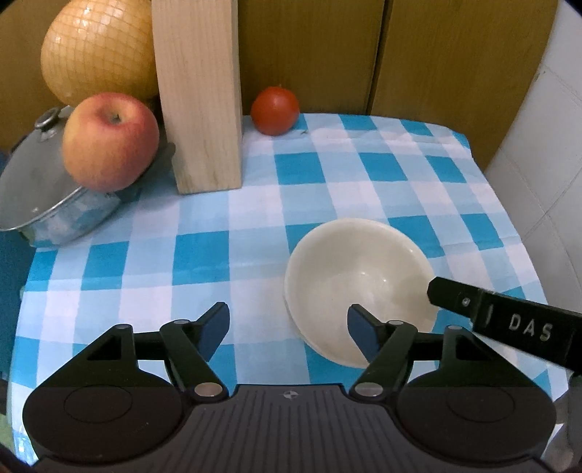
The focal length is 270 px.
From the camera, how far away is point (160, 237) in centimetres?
25.9

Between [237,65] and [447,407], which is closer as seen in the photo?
[447,407]

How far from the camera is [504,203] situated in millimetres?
485

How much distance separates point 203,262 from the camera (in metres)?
0.246

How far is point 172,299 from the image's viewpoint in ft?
0.735

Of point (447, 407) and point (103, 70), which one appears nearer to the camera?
point (447, 407)

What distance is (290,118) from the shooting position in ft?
1.095

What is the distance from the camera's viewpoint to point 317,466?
0.037 metres

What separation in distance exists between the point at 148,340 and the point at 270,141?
0.314 metres

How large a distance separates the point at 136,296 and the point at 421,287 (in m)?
0.250

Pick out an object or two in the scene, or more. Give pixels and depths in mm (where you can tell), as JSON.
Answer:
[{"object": "tomato", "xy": [275, 110], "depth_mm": 319}, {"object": "wooden knife block", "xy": [198, 95], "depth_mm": 212}, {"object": "apple", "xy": [108, 142], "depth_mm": 144}, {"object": "steel pot lid", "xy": [39, 181]}, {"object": "blue-and-white checked tablecloth", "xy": [204, 254], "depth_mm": 250}, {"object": "netted pomelo", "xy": [98, 47]}]

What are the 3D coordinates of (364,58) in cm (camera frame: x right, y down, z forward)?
(11.2, -27.8, 32.2)

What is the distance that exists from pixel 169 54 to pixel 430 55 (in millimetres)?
371

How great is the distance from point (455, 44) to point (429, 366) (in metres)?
0.451

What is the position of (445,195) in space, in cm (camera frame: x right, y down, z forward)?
(20.5, -6.6, 31.1)

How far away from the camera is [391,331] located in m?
0.099

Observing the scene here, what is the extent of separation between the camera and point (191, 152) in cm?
25.2

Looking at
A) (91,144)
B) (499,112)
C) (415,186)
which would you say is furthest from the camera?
(499,112)
